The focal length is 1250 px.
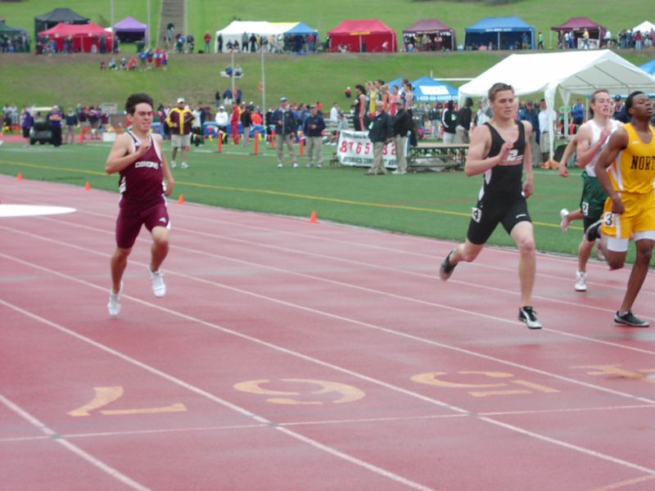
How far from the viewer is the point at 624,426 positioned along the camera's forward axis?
685 centimetres

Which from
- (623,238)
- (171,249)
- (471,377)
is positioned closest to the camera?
(471,377)

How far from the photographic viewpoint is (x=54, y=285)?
12.8m

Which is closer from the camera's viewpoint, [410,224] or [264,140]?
[410,224]

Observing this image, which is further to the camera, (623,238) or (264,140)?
(264,140)

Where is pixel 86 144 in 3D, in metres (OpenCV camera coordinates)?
(-10.42, -4.37, 54.16)

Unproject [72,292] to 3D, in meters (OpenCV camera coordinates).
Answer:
(-2.51, 0.46, 12.32)

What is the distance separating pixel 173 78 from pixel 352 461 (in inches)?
2943

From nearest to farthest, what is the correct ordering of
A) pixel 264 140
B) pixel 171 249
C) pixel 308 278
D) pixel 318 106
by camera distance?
pixel 308 278
pixel 171 249
pixel 318 106
pixel 264 140

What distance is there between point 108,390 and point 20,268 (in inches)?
268

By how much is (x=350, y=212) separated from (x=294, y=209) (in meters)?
1.05

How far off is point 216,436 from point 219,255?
350 inches

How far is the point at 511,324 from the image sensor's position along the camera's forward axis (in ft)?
34.2

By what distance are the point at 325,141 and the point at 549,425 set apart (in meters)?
44.7

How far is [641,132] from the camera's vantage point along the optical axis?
10.1 metres

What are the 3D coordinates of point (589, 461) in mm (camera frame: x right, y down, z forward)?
(1281, 1056, 6137)

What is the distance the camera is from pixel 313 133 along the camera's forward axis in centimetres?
3381

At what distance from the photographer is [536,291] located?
12.3 m

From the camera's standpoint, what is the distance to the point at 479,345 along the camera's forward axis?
9422mm

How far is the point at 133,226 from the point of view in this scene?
10.5m

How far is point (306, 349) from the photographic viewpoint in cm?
922

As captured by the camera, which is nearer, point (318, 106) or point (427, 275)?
point (427, 275)

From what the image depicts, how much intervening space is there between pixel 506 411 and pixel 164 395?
2.07 meters
